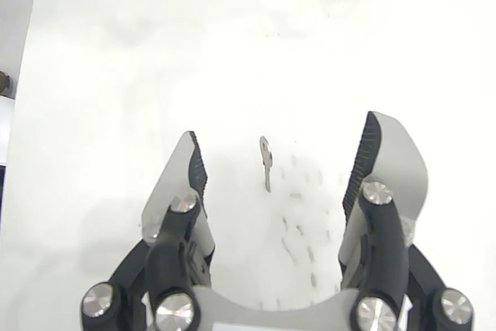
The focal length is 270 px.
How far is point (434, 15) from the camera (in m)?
0.242
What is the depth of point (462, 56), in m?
0.235
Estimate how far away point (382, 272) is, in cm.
6.5
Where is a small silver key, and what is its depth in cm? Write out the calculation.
Location: (265, 150)
Edges: (264, 136), (270, 183)
Apparent span = sqrt((270 - 264)**2 + (183 - 136)**2) = 47 px
True span ~ 3.0 cm
Distance from the camera = focal length * true span / apparent span = 270 * 3.0 / 47 = 17.2 cm
